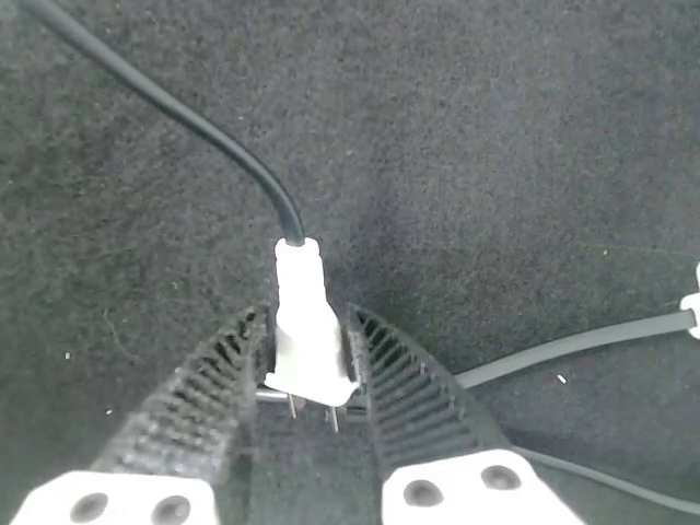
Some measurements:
Please tell me the depth of the spot at pixel column 191, row 32 as seen from the camera. 14.3 cm
Please report the distance between the lens and the spot at pixel column 405, row 95. 14.0 cm
Guess how far the spot at pixel column 669, row 424 is from the lens. 13.8 cm
the depth at the spot at pixel column 214, row 92? 14.3 cm
